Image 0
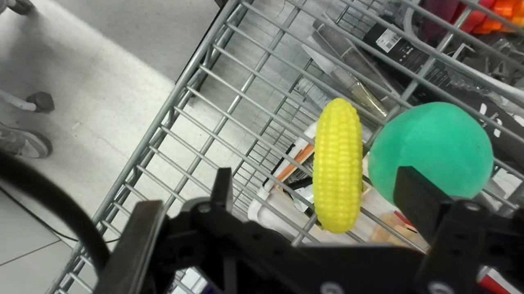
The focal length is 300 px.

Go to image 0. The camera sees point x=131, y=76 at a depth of 1.04 m.
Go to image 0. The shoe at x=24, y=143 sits 1.07 m from the camera.
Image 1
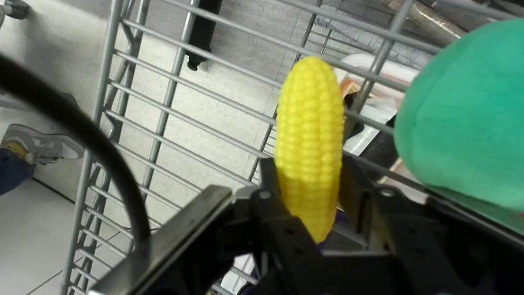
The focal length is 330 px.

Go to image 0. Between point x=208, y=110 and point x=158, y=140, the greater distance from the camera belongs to point x=208, y=110.
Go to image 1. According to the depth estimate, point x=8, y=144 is 1.12 m from the camera.
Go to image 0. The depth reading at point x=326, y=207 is 0.20 m.
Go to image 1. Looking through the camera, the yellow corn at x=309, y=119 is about 0.15 m away.
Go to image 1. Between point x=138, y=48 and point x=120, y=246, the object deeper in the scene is point x=120, y=246.
